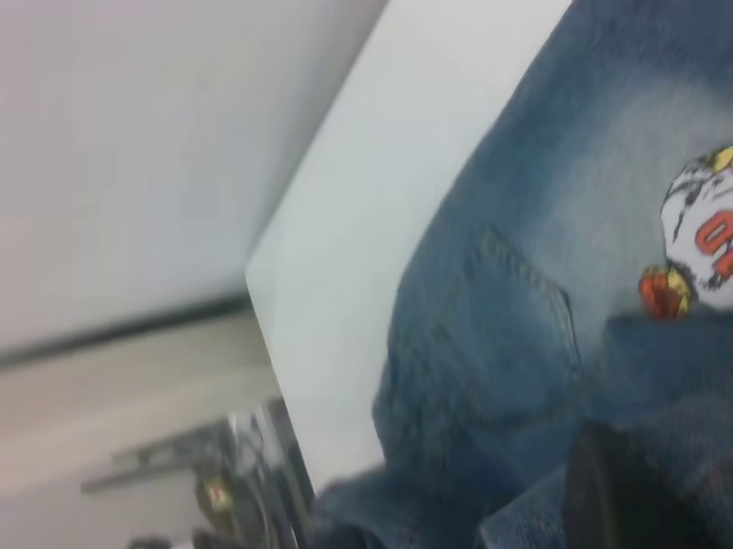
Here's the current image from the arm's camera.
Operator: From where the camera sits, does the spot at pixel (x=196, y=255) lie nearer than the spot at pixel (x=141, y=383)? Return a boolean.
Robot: true
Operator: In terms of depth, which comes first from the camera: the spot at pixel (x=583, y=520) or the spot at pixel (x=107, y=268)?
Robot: spot at pixel (x=583, y=520)
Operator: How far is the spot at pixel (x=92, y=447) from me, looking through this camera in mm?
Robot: 943
